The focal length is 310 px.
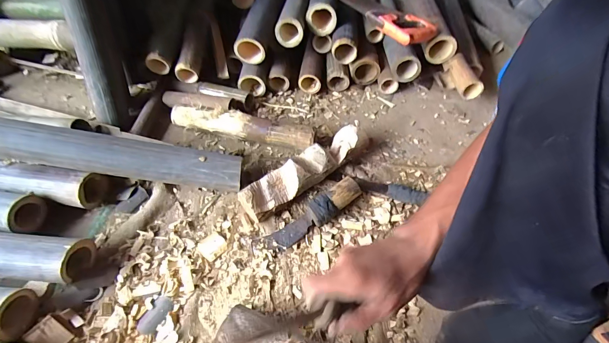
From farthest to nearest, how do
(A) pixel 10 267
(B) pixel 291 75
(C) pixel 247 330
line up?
(B) pixel 291 75
(A) pixel 10 267
(C) pixel 247 330

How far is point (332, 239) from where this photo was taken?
0.579 metres

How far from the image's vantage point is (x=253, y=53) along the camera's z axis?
809mm

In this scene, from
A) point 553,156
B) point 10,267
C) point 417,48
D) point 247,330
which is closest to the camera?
point 553,156

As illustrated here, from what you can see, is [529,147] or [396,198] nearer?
[529,147]

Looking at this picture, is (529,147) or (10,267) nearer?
(529,147)

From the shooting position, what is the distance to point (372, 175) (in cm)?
67.1

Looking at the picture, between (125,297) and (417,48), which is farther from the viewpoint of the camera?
(417,48)

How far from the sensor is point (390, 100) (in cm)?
83.0

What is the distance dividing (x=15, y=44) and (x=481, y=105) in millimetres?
1110

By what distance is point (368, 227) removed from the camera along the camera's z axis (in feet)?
1.958

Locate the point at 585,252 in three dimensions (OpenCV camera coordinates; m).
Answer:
(0.238, 0.069, 0.267)

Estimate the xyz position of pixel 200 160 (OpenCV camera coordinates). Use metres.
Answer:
(-0.199, -0.020, 0.601)

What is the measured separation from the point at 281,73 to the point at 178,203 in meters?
0.426

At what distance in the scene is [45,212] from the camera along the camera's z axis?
0.592 metres

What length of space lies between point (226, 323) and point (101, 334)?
0.204 metres

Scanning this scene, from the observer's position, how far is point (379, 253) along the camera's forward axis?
35.4 centimetres

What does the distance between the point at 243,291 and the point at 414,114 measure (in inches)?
22.77

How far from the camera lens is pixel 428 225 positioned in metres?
0.369

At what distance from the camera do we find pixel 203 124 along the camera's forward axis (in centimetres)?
73.5

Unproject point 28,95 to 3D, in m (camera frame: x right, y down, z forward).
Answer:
(-0.779, -0.216, 0.890)

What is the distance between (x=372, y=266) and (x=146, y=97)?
33.52 inches

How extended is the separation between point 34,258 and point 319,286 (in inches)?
18.26
